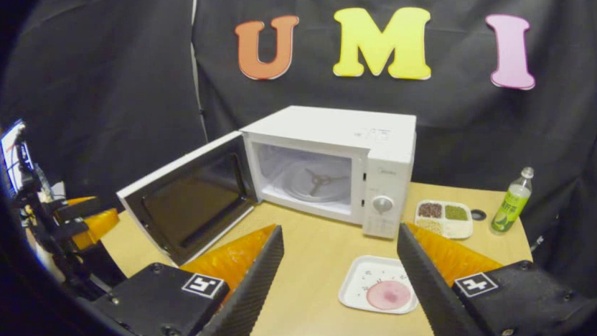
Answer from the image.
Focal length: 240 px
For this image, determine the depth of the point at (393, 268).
around 414 mm

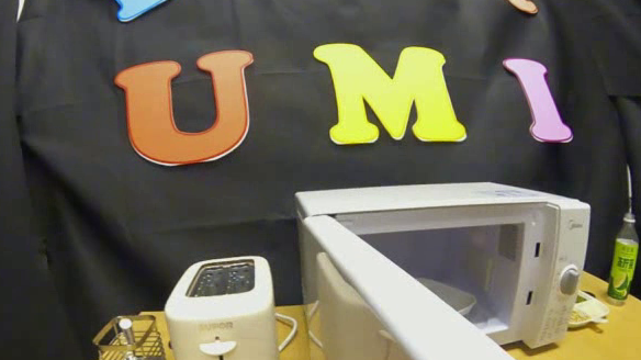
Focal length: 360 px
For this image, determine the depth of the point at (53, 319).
around 542 mm

